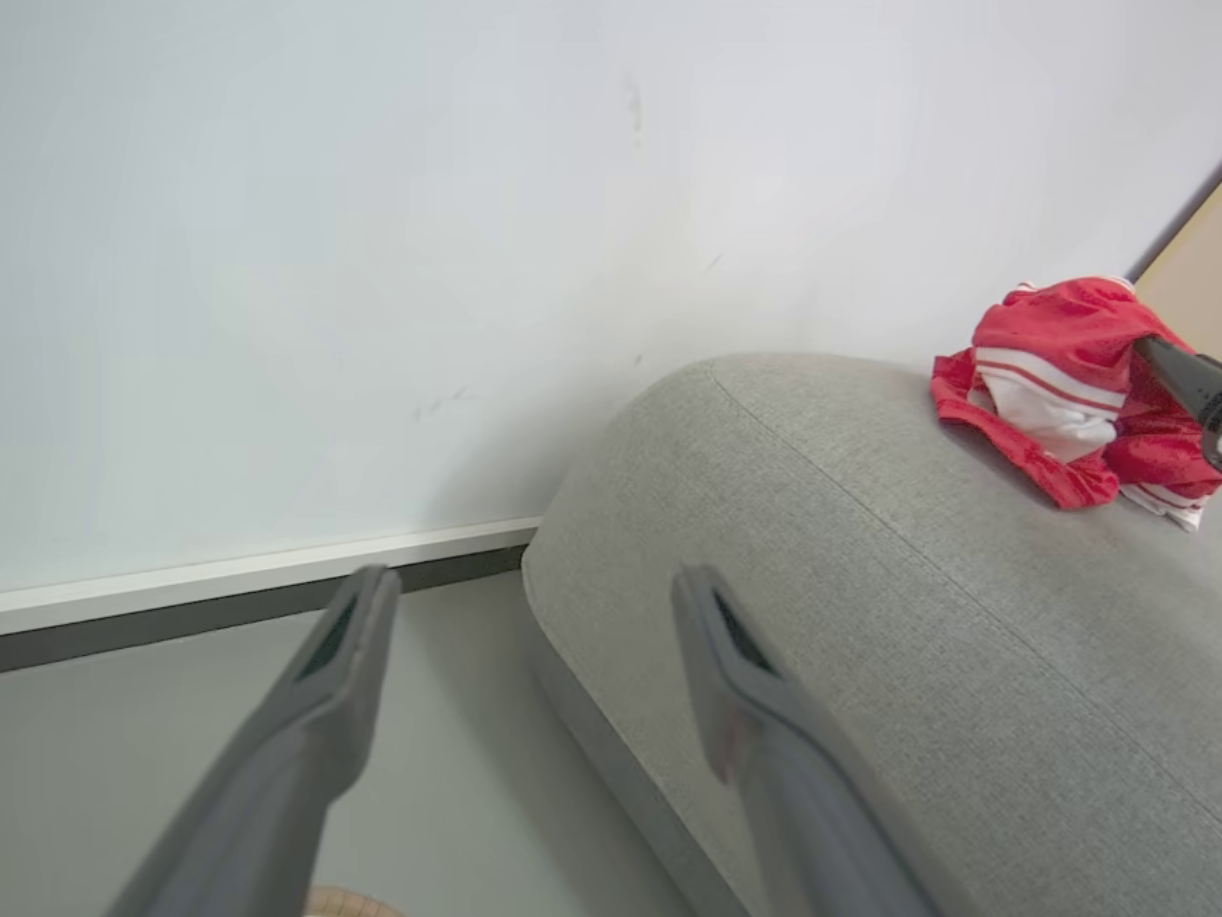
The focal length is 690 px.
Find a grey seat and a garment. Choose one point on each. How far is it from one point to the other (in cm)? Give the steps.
Grey seat: pixel (1110, 680), depth ≈ 30.5 cm
Garment: pixel (1054, 386), depth ≈ 38.5 cm
Offset in the image plane ≈ 15.6 cm
Depth offset = 38.5 − 30.5 = 8.0 cm
Distance = √(offset in the image plane² + depth offset²) = √(15.6² + 8.0²) = 17.5 cm
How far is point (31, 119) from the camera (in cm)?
27.7
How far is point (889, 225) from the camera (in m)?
0.691
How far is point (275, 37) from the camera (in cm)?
30.6
